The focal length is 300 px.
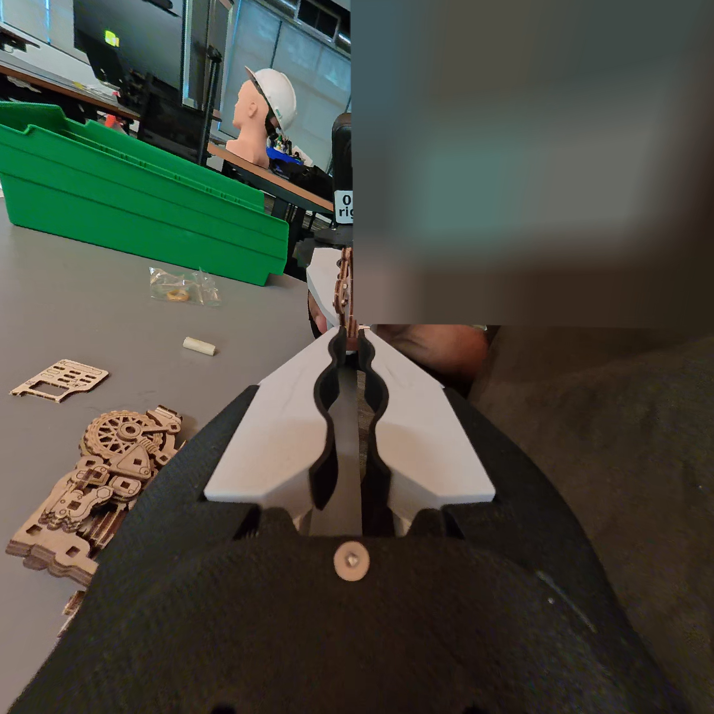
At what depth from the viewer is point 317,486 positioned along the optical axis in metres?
0.070

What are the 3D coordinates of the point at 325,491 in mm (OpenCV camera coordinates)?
(-8, 33, 73)

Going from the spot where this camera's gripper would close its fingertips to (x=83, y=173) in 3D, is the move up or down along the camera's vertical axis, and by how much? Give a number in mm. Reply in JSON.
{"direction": "up", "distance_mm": 171}

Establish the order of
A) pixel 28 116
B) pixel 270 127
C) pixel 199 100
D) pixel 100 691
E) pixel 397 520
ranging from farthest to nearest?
pixel 270 127, pixel 199 100, pixel 28 116, pixel 397 520, pixel 100 691

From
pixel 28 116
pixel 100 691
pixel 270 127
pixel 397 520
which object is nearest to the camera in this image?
pixel 100 691

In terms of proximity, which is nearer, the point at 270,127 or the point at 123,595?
the point at 123,595

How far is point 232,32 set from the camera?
4970 millimetres

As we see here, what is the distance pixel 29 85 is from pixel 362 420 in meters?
3.140

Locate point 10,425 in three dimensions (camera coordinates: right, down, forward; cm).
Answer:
(-18.2, 3.6, 15.7)

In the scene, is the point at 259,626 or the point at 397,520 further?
the point at 397,520

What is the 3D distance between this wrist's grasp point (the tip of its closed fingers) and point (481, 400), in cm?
15.1

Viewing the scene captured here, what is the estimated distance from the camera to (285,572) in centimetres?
4.9

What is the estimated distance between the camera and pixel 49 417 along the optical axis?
169mm

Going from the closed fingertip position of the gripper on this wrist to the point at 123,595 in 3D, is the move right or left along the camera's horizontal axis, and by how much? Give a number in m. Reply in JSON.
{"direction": "left", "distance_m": 0.038}

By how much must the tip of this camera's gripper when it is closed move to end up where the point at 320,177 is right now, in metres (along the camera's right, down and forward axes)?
(-0.170, -0.825, 1.251)

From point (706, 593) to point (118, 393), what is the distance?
29.4 centimetres

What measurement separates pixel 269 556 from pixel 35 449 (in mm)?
182

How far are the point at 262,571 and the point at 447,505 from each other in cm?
3.7

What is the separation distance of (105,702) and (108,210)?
0.430 meters

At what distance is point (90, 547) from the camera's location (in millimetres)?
118

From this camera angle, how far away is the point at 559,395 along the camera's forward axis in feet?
0.602

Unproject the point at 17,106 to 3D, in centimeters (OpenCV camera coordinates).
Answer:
(-34.8, -25.7, 30.7)

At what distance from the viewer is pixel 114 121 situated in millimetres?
2417

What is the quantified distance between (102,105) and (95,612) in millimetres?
3106

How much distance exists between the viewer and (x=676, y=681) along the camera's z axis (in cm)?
9.2

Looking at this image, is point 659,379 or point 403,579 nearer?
point 403,579

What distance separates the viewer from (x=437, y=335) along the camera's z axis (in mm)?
334
